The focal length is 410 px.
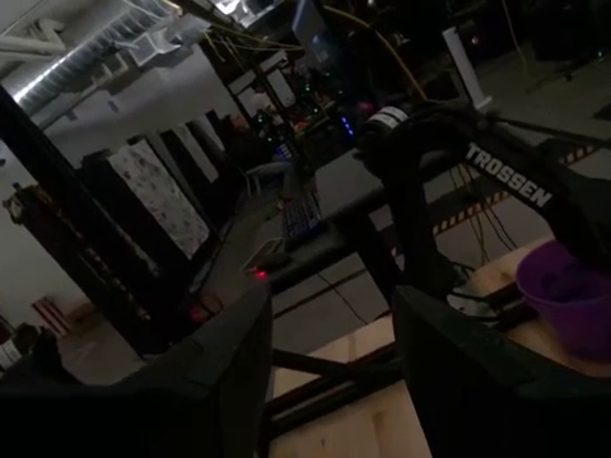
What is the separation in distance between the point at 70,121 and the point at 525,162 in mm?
5655

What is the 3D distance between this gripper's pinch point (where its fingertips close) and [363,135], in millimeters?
398

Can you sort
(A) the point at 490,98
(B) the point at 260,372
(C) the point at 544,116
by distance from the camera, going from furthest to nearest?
(A) the point at 490,98 → (C) the point at 544,116 → (B) the point at 260,372

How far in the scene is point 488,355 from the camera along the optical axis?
0.223 ft

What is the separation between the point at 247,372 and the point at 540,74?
527.2 cm

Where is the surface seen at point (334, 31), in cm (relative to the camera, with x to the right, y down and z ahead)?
(7.4, -51.8, 107.9)

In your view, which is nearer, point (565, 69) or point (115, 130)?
point (565, 69)

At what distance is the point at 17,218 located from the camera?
121.64 inches

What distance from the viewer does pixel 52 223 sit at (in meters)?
3.14

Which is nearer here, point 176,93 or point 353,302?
point 353,302

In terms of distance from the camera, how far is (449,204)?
116.23 inches

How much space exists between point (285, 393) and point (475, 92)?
14.931ft

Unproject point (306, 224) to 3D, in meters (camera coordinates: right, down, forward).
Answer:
(0.001, -0.014, 1.303)

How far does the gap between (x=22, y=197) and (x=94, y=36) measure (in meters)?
2.05

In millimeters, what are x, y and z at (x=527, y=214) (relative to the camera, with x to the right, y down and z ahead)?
(1288, -85, 2410)

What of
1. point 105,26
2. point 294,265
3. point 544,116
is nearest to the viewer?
point 294,265

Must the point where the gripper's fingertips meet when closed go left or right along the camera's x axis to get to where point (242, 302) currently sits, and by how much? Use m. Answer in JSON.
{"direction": "left", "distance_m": 0.022}

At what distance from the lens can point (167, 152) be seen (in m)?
5.26

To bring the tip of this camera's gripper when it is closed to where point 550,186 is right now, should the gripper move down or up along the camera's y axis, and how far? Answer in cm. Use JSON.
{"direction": "up", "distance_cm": 5.9}

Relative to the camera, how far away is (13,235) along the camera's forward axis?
4.44 metres

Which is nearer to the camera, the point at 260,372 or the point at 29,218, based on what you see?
the point at 260,372

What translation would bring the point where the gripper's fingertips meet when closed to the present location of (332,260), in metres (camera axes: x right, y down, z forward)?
(0.068, 0.069, 1.056)

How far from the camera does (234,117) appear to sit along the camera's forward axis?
5192 millimetres

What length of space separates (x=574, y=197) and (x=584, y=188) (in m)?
0.02

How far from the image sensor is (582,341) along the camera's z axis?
51.7 centimetres

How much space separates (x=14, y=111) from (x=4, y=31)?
4078mm

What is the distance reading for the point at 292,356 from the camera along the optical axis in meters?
0.68
